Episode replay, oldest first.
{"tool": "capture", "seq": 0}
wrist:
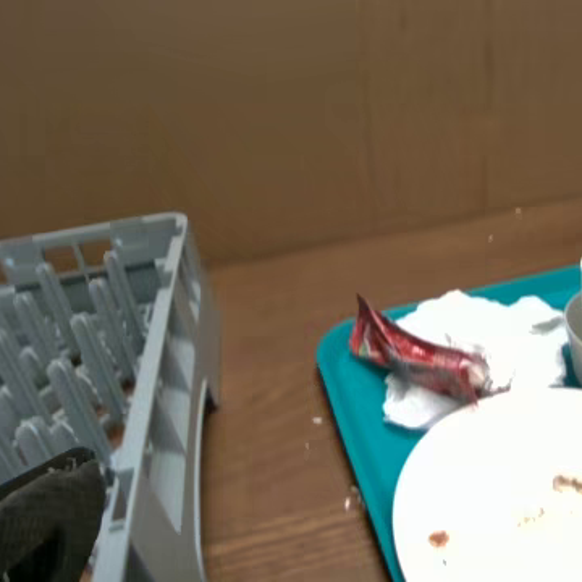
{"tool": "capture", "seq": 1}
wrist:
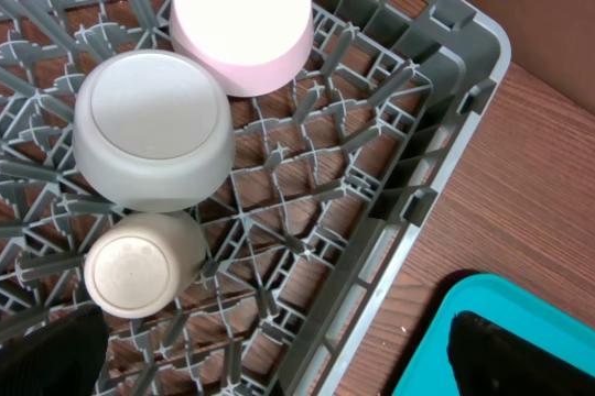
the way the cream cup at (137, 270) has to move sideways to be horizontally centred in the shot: right.
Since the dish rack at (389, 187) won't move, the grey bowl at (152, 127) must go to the right in the image to meet it.
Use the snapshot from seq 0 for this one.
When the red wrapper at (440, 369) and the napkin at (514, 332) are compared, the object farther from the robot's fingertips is the napkin.
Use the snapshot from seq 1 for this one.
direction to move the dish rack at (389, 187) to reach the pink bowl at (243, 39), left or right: left
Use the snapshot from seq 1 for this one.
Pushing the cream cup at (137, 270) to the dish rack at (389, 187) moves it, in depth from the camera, farther
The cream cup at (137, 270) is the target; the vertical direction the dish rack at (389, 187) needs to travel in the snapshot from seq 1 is down.
